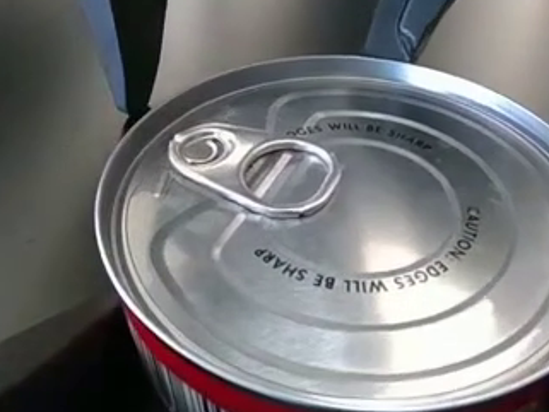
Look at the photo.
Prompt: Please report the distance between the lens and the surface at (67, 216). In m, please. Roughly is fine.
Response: 0.15 m

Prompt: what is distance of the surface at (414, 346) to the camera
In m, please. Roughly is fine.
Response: 0.07 m

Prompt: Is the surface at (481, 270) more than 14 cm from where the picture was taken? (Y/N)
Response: N

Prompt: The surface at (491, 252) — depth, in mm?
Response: 84 mm

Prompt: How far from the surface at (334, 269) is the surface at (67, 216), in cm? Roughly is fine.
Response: 9 cm

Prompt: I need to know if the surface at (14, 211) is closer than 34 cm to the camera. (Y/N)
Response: Y

